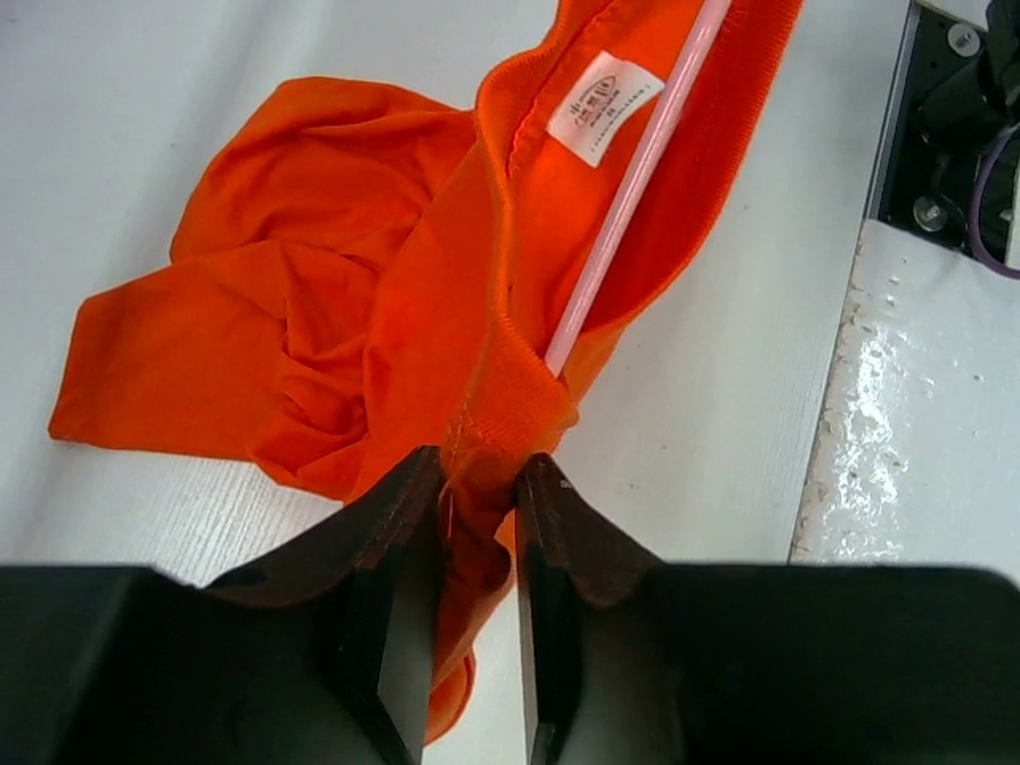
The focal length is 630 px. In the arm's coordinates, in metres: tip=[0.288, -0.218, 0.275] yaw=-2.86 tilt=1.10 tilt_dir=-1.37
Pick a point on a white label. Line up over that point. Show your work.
White label: pixel (614, 86)
Spot straight below the gripper: (480, 462)
Gap right in the picture ≈ 0.031 m
Gap up in the picture ≈ 0.095 m
Picture right, in the arm's axes = (cos(yaw), sin(yaw)) = (cos(-2.86), sin(-2.86)) = (-0.961, -0.278)
Picture up, in the arm's axes = (-sin(yaw), cos(yaw)) = (0.278, -0.961)
Move = gap right × picture right + gap up × picture up = 0.031 × (-0.961, -0.278) + 0.095 × (0.278, -0.961) = (-0.003, -0.100) m
New position = tip + move = (0.288, -0.218) + (-0.003, -0.100) = (0.285, -0.318) m
Distance to move = √((-0.003)² + (-0.100)²) = 0.100 m
Lined up to begin with (within 0.02 m)? 0.100 ≥ 0.02, so no
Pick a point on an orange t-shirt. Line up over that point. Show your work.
Orange t-shirt: pixel (356, 303)
Spot straight below the gripper: (480, 462)
Gap right in the picture ≈ -0.052 m
Gap up in the picture ≈ 0.121 m
Picture right, in the arm's axes = (cos(yaw), sin(yaw)) = (cos(-2.86), sin(-2.86)) = (-0.961, -0.278)
Picture up, in the arm's axes = (-sin(yaw), cos(yaw)) = (0.278, -0.961)
Move = gap right × picture right + gap up × picture up = -0.052 × (-0.961, -0.278) + 0.121 × (0.278, -0.961) = (0.084, -0.102) m
New position = tip + move = (0.288, -0.218) + (0.084, -0.102) = (0.372, -0.320) m
Distance to move = √(0.084² + (-0.102)²) = 0.132 m
Lined up to begin with (within 0.02 m)? 0.132 ≥ 0.02, so no
